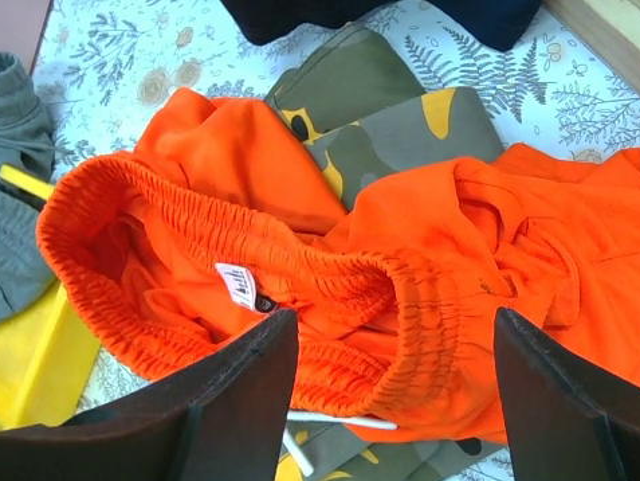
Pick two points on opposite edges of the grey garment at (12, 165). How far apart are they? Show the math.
True size ≈ 24.0 cm
Edge pixels: (12, 55), (12, 315)
Size in pixels = 315 - 55 = 260 px
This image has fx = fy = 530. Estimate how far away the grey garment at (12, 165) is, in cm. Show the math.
Depth = focal length · true size / size in pixels = 530 · 24.0 / 260 = 48.9 cm
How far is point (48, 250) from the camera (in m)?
0.303
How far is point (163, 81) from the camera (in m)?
0.483
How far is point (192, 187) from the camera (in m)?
0.353
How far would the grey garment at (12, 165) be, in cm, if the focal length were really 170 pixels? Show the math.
Depth = focal length · true size / size in pixels = 170 · 24.0 / 260 = 15.7 cm
